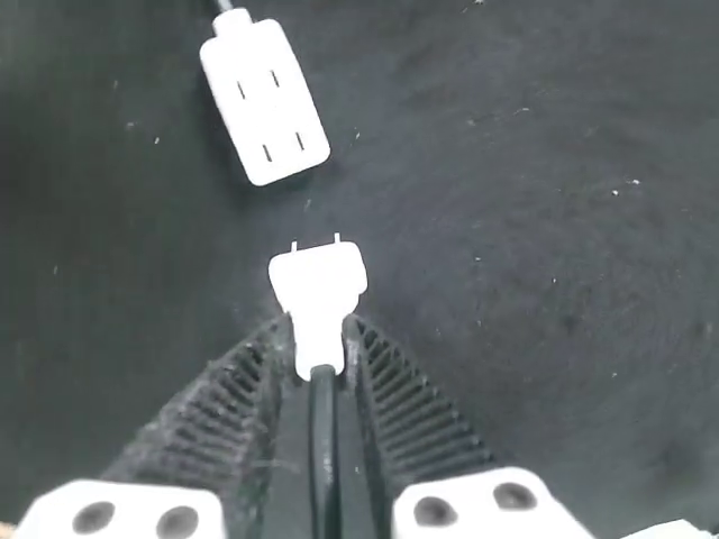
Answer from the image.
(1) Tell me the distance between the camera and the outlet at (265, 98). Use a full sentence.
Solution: The outlet at (265, 98) has a depth from the camera of 0.174 m.
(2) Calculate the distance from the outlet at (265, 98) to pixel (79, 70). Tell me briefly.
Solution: Straight-line distance, the outlet at (265, 98) to pixel (79, 70): 0.066 m.
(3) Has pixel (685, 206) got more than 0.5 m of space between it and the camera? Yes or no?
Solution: no
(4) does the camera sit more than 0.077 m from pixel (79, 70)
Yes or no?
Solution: yes
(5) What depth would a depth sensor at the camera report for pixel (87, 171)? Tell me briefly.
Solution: The range from the camera to pixel (87, 171) is 0.184 m.
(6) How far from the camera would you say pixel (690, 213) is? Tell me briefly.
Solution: Along the camera's viewing axis, pixel (690, 213) is 0.224 m out.
